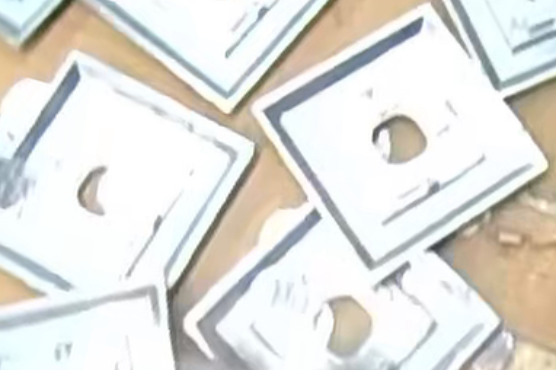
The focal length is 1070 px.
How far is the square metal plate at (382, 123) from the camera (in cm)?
45.2
